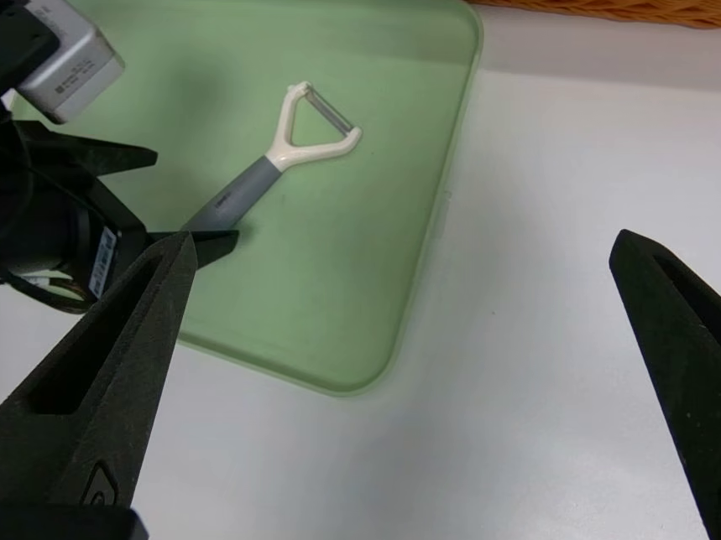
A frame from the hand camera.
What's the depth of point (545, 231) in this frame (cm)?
~32.0 centimetres

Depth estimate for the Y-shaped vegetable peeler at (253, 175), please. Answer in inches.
~14.4 inches

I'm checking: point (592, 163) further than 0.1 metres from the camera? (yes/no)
yes

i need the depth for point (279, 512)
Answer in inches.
~13.0 inches

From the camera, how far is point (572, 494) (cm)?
~28.8 centimetres

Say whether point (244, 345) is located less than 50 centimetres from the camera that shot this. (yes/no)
yes

